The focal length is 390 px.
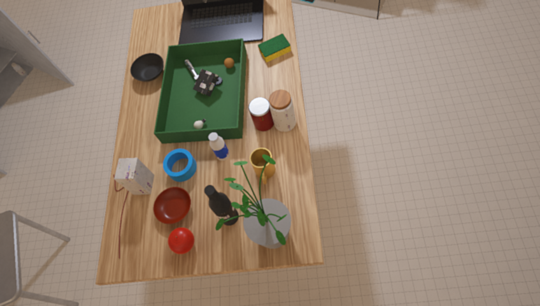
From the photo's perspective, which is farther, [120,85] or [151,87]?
[120,85]

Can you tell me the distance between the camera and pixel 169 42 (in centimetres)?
166.2

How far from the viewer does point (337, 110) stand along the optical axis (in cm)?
239.1

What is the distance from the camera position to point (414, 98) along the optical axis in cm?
235.0

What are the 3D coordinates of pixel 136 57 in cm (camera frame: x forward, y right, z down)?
(165.0, -56.0, -40.0)

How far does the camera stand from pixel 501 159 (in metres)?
2.102

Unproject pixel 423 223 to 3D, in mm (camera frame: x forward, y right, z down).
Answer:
(2009, 783, 360)

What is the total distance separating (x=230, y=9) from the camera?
1.681 metres

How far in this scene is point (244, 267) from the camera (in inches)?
46.60

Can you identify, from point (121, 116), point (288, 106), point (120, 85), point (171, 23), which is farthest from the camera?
point (120, 85)

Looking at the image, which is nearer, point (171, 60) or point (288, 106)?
point (288, 106)

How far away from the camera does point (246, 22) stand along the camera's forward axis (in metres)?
1.631

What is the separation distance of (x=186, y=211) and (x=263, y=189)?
261 millimetres

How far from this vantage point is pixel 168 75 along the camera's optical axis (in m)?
1.519

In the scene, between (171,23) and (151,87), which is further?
(171,23)

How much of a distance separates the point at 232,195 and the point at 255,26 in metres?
0.733

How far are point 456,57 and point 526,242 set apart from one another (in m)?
1.159

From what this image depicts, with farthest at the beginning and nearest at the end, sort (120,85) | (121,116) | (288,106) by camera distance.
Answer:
(120,85) > (121,116) > (288,106)

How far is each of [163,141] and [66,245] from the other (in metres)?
1.281

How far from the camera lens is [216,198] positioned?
1.087 m

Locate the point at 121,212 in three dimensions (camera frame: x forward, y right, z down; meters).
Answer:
(1.330, -0.503, 0.201)

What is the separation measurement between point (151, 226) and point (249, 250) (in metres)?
0.342

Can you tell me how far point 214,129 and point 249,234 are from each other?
41.2 cm
